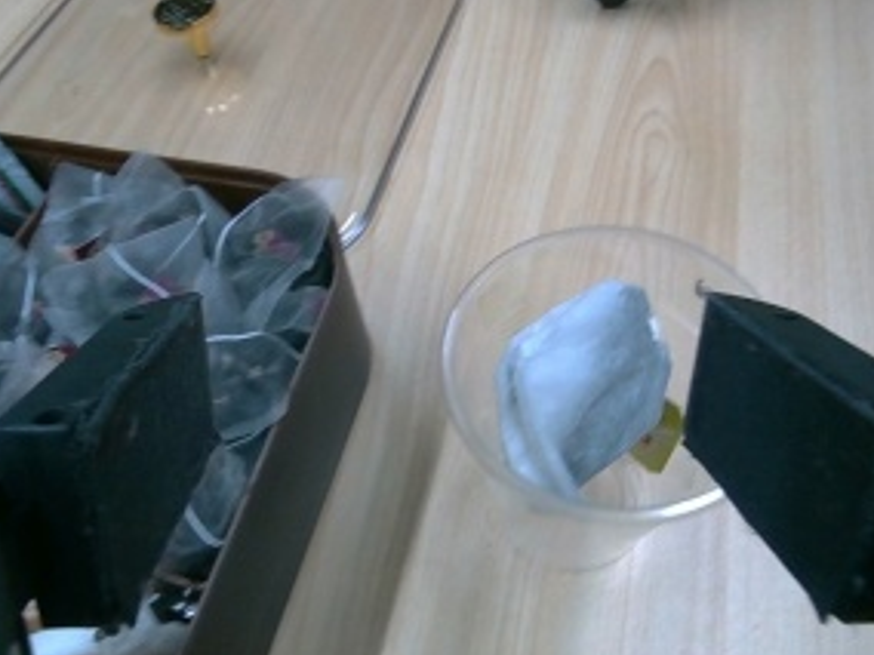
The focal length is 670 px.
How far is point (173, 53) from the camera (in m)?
0.366
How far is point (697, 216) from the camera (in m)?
0.269
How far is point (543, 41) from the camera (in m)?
0.334
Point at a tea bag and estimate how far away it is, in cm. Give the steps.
Pixel: (586, 361)
Edges: (508, 453), (651, 317)
Span in the image = sqrt((651 - 508)^2 + (453 - 317)^2) = 197 px
Physical span: about 4.4 cm
Distance from the camera = focal length * physical span / span in the image = 670 * 4.4 / 197 = 15.0 cm
